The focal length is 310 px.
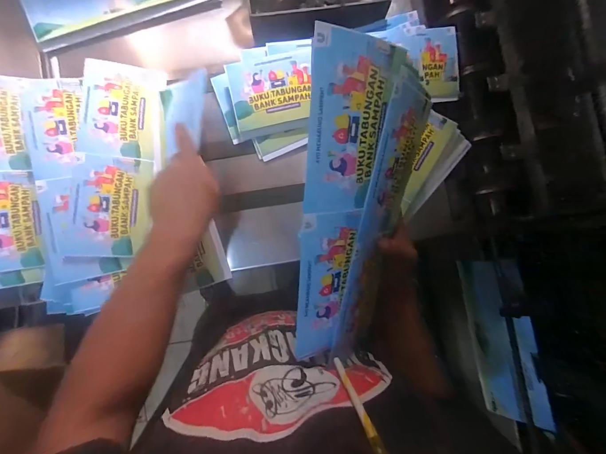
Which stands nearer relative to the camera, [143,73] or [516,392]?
[143,73]

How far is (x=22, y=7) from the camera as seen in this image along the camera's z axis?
19.97 inches

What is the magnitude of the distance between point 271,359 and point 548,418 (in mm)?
560

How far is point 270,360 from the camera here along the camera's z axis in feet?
1.099

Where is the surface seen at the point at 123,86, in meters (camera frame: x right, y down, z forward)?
(-0.288, -0.226, 0.494)

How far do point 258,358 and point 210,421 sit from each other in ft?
0.296

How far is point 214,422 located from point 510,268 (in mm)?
544

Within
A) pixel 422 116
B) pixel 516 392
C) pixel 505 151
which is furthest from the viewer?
pixel 516 392

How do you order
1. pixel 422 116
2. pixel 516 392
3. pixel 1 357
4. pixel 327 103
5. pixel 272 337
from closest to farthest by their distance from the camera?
1. pixel 327 103
2. pixel 422 116
3. pixel 272 337
4. pixel 516 392
5. pixel 1 357

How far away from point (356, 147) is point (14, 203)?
536mm

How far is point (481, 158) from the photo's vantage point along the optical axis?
54.9cm

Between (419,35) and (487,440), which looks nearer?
(419,35)

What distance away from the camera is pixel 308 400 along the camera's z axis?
280 mm

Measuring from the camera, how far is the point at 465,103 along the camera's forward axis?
56.1 centimetres

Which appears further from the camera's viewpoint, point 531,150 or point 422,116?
point 531,150

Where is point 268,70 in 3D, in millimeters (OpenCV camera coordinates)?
(-55, -249, 488)

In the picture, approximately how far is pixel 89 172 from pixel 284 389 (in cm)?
42.0

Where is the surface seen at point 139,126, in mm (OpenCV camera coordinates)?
(-265, -164, 498)

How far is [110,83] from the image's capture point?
48.7 centimetres

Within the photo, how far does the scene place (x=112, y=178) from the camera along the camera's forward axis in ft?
1.541

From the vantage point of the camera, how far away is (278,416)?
26.0 cm

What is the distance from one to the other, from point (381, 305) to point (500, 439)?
484 mm

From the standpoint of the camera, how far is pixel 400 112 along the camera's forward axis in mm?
287
